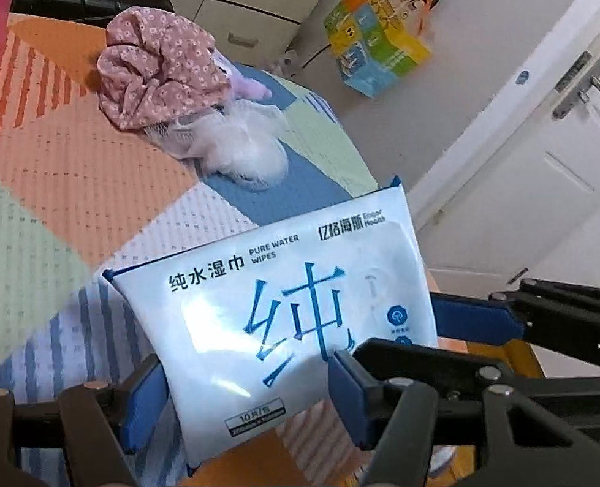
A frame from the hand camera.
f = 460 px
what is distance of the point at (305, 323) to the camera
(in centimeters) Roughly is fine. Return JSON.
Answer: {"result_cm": 16}
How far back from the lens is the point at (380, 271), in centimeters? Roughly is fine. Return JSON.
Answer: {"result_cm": 17}
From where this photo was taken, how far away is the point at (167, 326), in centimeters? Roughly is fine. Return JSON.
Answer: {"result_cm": 14}
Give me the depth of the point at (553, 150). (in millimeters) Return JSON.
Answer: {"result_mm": 1029}
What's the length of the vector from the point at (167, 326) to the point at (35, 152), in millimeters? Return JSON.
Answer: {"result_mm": 183}
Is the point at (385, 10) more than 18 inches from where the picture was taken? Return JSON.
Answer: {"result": true}
